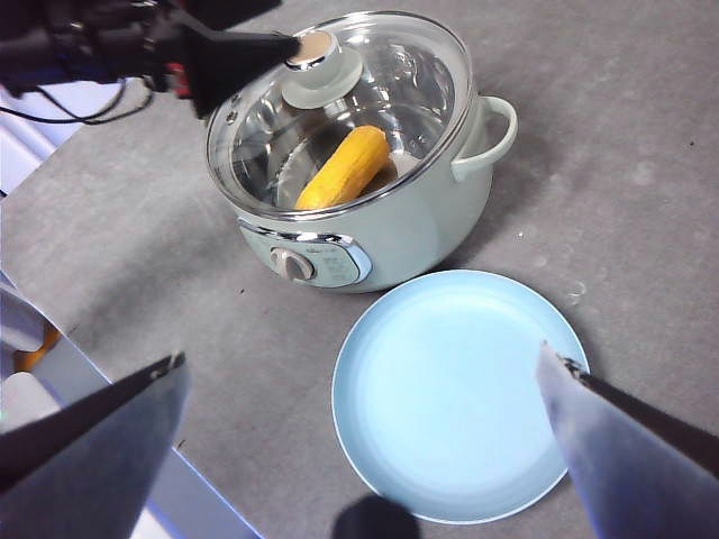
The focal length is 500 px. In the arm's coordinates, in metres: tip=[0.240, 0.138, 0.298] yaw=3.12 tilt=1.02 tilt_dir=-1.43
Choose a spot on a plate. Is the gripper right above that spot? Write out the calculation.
Plate: at (455, 387)
Spot straight below the gripper: (465, 537)
Offset right in the picture ~ 0.004 m
Offset up in the picture ~ 0.106 m
Picture right, in the arm's axes = (cos(yaw), sin(yaw)) = (cos(3.12), sin(3.12)) = (-1.000, 0.022)
Picture up, in the arm's axes = (-sin(yaw), cos(yaw)) = (-0.022, -1.000)
Move = offset right * picture right + offset up * picture up = 0.004 * (-1.000, 0.022) + 0.106 * (-0.022, -1.000) = (-0.006, -0.106) m
New position = tip + move = (0.240, 0.138) + (-0.006, -0.106) = (0.234, 0.032) m
Distance to move = sqrt((-0.006)**2 + (-0.106)**2) = 0.106 m
Lined up (within 0.02 m)? 0.106 >= 0.02, so no
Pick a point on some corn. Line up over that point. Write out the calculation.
Corn: at (343, 167)
Spot straight below the gripper: (465, 537)
Offset right in the picture ~ -0.072 m
Offset up in the picture ~ 0.288 m
Picture right, in the arm's axes = (cos(yaw), sin(yaw)) = (cos(3.12), sin(3.12)) = (-1.000, 0.022)
Picture up, in the arm's axes = (-sin(yaw), cos(yaw)) = (-0.022, -1.000)
Move = offset right * picture right + offset up * picture up = -0.072 * (-1.000, 0.022) + 0.288 * (-0.022, -1.000) = (0.066, -0.290) m
New position = tip + move = (0.240, 0.138) + (0.066, -0.290) = (0.306, -0.152) m
Distance to move = sqrt(0.066**2 + (-0.290)**2) = 0.297 m
Lined up already (within 0.02 m)? 0.297 >= 0.02, so no
